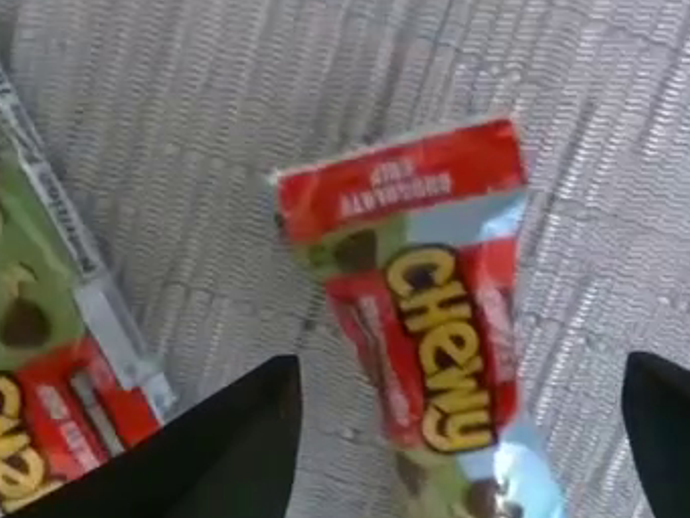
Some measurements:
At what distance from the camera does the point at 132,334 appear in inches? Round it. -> roughly 5 inches
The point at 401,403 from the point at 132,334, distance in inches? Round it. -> roughly 2 inches
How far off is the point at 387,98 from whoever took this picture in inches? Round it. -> roughly 5 inches
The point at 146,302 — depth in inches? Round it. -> roughly 5 inches
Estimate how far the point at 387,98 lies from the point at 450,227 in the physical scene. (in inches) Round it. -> roughly 1 inch
